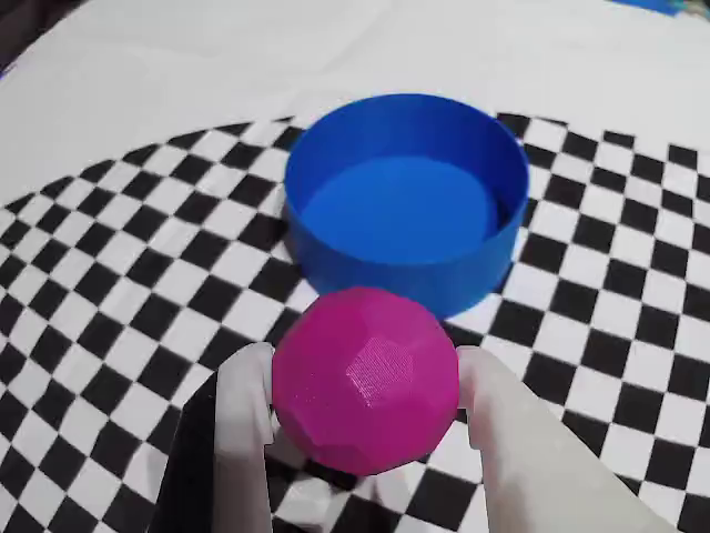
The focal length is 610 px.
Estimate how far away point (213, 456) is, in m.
0.08
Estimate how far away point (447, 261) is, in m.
0.21
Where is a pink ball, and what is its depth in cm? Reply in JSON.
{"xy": [366, 371], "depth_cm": 11.0}
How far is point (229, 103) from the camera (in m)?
0.34
